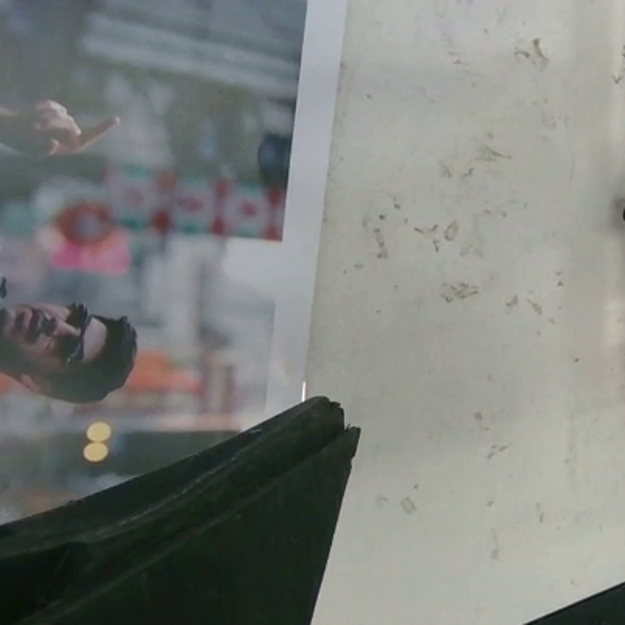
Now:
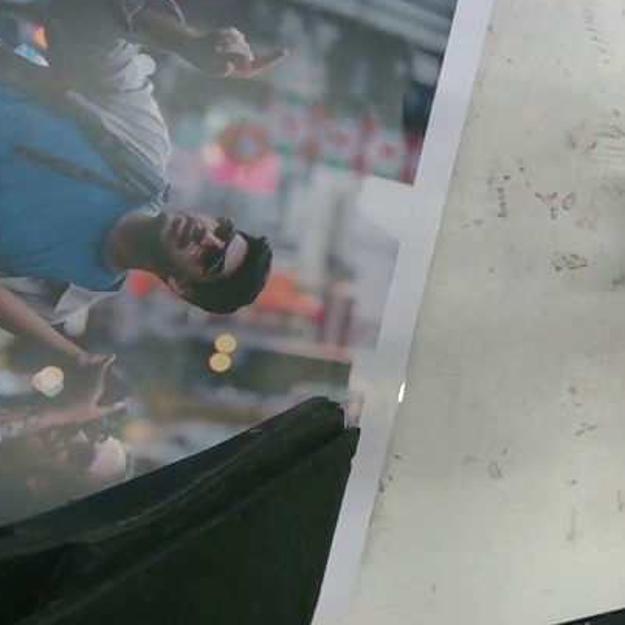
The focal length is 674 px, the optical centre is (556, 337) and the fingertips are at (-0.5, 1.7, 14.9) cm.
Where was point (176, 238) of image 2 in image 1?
[22, 332]
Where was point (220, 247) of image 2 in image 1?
[76, 334]
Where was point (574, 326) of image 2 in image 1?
[473, 353]
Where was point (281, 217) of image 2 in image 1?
[140, 294]
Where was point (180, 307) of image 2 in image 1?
[40, 403]
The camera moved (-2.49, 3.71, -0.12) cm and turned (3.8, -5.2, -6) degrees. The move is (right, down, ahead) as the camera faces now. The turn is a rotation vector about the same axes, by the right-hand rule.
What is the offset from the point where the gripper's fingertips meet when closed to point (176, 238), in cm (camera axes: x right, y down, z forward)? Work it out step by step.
Same point in image 1: (22, 332)
Lens distortion: small
Corrected for the turn = (22, 332) rotated by (-3.8, 5.2, 6) degrees = (116, 326)
Parallax in y = 326 - 238 = 88 px
Pixels from centre = 326 - 337 = -11 px
Depth = (focal length * move down - pixels from centre * move ahead) / parallax = (674 * 3.71 - (-11) * (-0.12)) / 88 = (2500.54 - 1.32) / 88 = 2499.22 / 88 = 28.4 cm
Right of the camera ~ -16.2 cm
Down from the camera ~ -4.2 cm
From the fingertips = (right, down, depth) - fingertips = (-16.2, -4.2, 28.4) - (-0.5, 1.7, 14.9) = (-15.7, -5.9, 13.5) cm
Between the fingers? no
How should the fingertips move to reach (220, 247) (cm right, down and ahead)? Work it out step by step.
Same point in image 1: (76, 334)
Lens distortion: small
Corrected for the turn = (76, 334) rotated by (-3.8, 5.2, 6) degrees = (163, 333)
Parallax in y = 333 - 247 = 86 px
Pixels from centre = 333 - 337 = -4 px
Depth = (focal length * move down - pixels from centre * move ahead) / parallax = (674 * 3.71 - (-4) * (-0.12)) / 86 = (2500.54 - 0.48) / 86 = 2500.06 / 86 = 29.1 cm
Right of the camera = (x - centre x) * depth / focal length = (220 - 556) * 29.1 / 674 = -14.5 cm
Down from the camera = (y - centre y) * depth / focal length = (247 - 337) * 29.1 / 674 = -3.9 cm
From the fingertips = (right, down, depth) - fingertips = (-14.5, -3.9, 29.1) - (-0.5, 1.7, 14.9) = (-14.0, -5.6, 14.2) cm
Between the fingers? no
